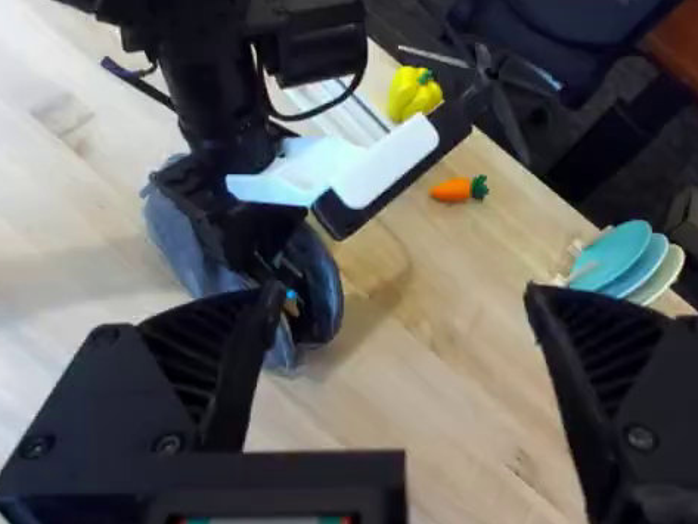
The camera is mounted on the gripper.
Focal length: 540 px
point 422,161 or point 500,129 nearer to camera point 422,161
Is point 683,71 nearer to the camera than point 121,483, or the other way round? point 121,483
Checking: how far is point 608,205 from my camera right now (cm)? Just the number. 198.0
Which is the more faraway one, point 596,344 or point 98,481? point 596,344
